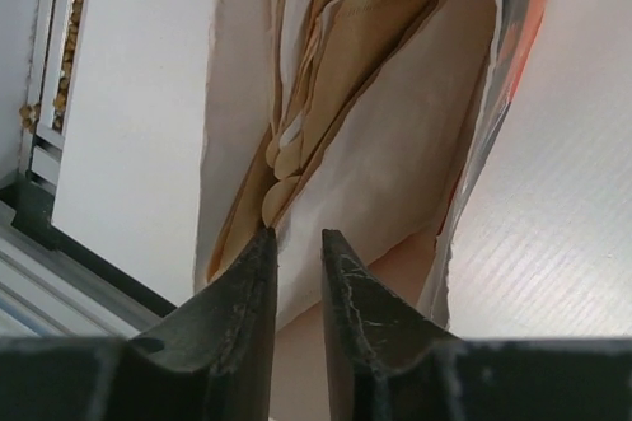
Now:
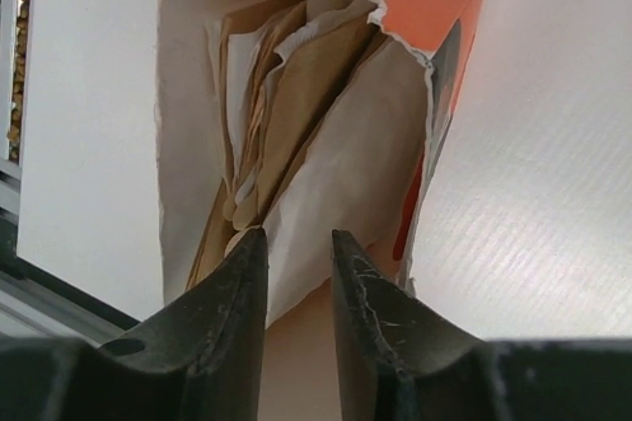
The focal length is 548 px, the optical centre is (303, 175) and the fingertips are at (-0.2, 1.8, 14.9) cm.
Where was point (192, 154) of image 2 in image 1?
[242, 87]
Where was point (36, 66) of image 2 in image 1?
[88, 34]
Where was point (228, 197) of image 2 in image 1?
[272, 140]
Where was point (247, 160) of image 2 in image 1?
[295, 100]
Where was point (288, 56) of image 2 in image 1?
out of view
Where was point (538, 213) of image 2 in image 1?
[594, 211]
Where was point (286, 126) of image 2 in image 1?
[338, 72]
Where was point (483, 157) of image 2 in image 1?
[541, 148]
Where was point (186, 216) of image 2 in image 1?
[229, 152]
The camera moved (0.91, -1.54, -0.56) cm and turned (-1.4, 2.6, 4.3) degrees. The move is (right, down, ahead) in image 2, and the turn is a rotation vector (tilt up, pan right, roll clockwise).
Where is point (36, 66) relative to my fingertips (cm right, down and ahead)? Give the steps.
In image 1: (88, 34)
Lens distortion: small
Corrected for the turn = (88, 34) rotated by (1.4, -2.6, -4.3) degrees = (46, 35)
Shift in y = 35 - 66 = -31 px
Pixels from centre = 35 - 175 = -140 px
Depth = (focal length · move down - pixels from centre · move ahead) / shift = (548 · (-1.54) - (-140) · (-0.56)) / (-31) = (-843.92 - 78.4) / (-31) = -922.32 / (-31) = 29.8 cm
Right of the camera = (x - centre x) · depth / focal length = (36 - 303) · 29.8 / 548 = -14.5 cm
Down from the camera = (y - centre y) · depth / focal length = (66 - 175) · 29.8 / 548 = -5.9 cm
From the fingertips = (right, down, depth) - fingertips = (-14.5, -5.9, 29.8) - (-0.2, 1.8, 14.9) = (-14.3, -7.7, 14.9) cm
Between the fingers? no
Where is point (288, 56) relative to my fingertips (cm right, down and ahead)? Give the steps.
In image 1: out of view, so can't triangulate
Depth ≈ 13.2 cm
Right of the camera = (x - centre x) · depth / focal length = (288 - 303) · 13.2 / 548 = -0.4 cm
Down from the camera = (y - centre y) · depth / focal length = (56 - 175) · 13.2 / 548 = -2.9 cm
From the fingertips = (right, down, depth) - fingertips = (-0.4, -2.9, 13.2) - (-0.2, 1.8, 14.9) = (-0.2, -4.7, -1.7) cm
Between the fingers? no
